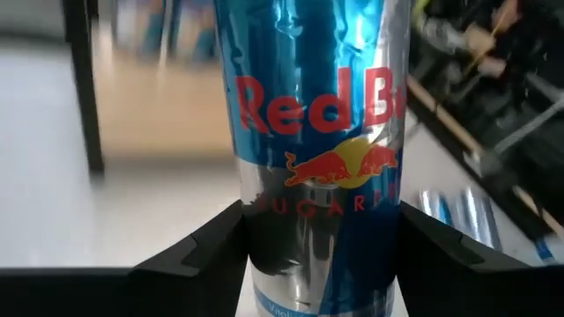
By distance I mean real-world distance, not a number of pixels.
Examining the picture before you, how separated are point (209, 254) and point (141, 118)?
0.259 metres

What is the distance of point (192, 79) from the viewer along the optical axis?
35.2 cm

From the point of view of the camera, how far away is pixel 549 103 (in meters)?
0.850

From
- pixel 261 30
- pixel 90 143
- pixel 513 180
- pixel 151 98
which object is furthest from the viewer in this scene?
pixel 513 180

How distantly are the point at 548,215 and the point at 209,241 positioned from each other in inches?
28.07

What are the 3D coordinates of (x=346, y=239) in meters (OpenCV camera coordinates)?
(0.016, 0.020, 0.073)

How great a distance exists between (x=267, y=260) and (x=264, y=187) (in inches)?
0.90

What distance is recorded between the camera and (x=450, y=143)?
640mm

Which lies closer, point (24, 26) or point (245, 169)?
point (245, 169)

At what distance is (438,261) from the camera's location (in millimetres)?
67

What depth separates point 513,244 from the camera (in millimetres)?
496

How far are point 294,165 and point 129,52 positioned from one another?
1.107 feet

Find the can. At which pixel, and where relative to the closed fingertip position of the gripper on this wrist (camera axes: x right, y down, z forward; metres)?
[316, 151], offset (-0.003, -0.022, -0.043)

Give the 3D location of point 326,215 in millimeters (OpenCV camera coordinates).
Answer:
(10, 13, 72)

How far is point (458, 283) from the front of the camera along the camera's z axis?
0.199 ft

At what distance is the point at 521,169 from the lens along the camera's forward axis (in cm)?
55.1

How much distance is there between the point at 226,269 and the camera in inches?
2.93

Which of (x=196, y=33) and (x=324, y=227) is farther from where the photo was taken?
(x=196, y=33)
